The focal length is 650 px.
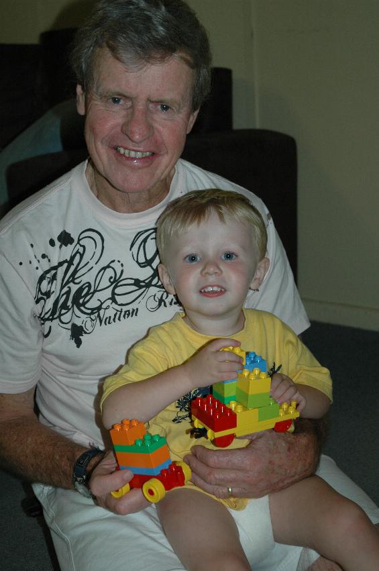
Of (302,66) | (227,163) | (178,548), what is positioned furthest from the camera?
(302,66)

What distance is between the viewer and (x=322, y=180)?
3016mm

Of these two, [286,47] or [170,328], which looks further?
[286,47]

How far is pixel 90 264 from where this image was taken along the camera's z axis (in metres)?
1.30

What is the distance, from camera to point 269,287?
145 cm

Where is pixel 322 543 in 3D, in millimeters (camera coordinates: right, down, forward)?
(226, 439, 1113)

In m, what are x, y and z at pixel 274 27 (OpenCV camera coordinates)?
(0.39, -1.18, 2.98)

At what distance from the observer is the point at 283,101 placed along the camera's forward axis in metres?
3.04

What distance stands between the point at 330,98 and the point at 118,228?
1877 millimetres

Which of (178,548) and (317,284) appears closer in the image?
(178,548)

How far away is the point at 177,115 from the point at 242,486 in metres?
0.71

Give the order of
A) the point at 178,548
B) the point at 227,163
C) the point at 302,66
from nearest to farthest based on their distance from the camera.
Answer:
the point at 178,548, the point at 227,163, the point at 302,66

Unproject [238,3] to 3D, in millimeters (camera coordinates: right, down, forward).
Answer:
(230, -1324, 3062)

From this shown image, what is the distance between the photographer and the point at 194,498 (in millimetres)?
1114

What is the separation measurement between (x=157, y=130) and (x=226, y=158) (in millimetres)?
1201

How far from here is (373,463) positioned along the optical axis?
2098 millimetres

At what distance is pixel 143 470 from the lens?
104 cm

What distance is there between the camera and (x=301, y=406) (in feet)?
3.92

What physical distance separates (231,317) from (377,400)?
56.1 inches

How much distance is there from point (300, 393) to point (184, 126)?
1.89 ft

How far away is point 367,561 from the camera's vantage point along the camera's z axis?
1065mm

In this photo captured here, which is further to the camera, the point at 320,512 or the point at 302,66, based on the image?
the point at 302,66

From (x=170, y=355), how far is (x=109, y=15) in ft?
2.14
